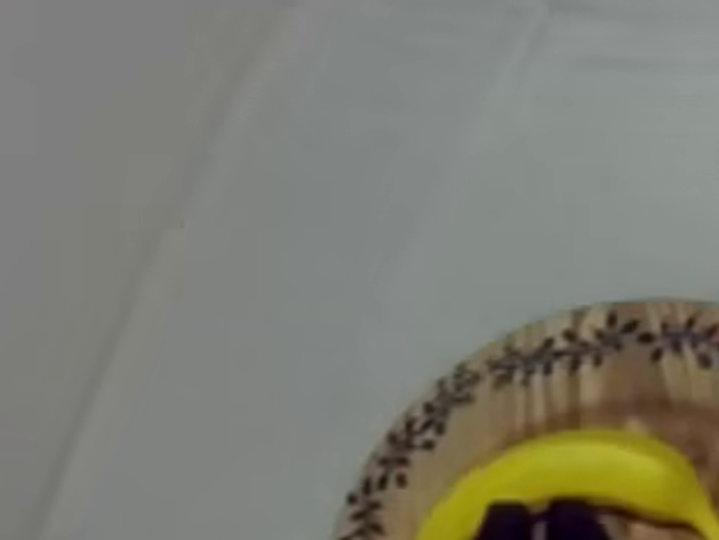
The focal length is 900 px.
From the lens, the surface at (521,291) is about 49 centimetres away.
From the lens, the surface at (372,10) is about 64 centimetres away.
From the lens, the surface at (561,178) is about 50 centimetres away.
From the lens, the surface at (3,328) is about 55 centimetres away.
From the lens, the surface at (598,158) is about 49 centimetres away.
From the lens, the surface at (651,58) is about 50 centimetres away.
